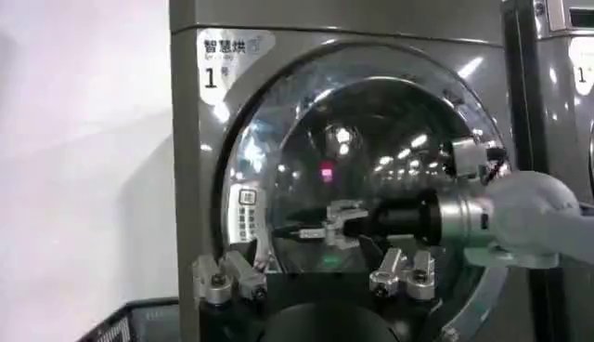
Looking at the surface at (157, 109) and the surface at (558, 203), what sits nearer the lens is the surface at (558, 203).
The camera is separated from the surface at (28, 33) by 114.2 cm.
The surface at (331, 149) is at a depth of 53.4 cm.
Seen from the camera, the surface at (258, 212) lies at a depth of 48.9 cm.
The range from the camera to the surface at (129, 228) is 118.4 cm.
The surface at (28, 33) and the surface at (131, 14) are 36.6 cm apart.
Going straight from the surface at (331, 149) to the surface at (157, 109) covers 97.3 cm.
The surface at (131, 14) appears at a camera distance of 124.0 cm.
